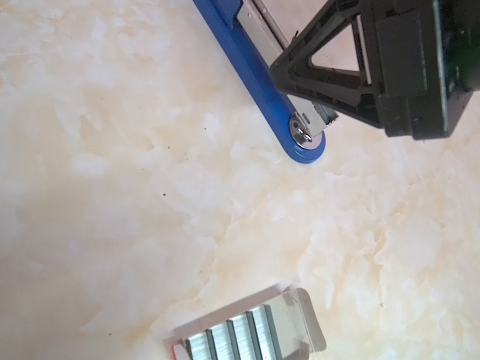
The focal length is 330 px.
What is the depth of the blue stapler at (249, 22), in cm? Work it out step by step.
Real size ≈ 3.9 cm
Edges: (218, 42), (268, 11)
Apparent size = sqrt((268 - 218)^2 + (42 - 11)^2) = 59 px
Distance from the camera = focal length * real size / apparent size = 330 * 3.9 / 59 = 21.8 cm
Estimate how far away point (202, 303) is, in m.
0.19
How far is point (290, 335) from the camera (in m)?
0.20
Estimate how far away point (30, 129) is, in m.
0.17
